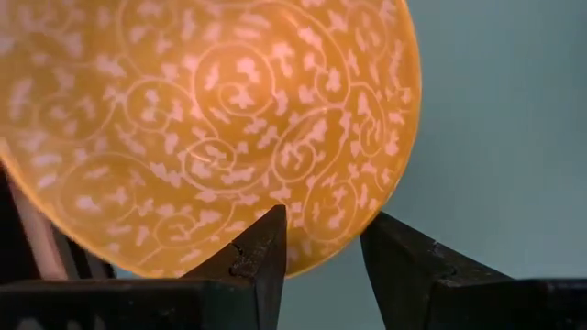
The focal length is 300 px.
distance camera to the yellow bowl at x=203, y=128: 13 cm
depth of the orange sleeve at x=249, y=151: No orange sleeve in view
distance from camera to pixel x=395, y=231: 8 cm
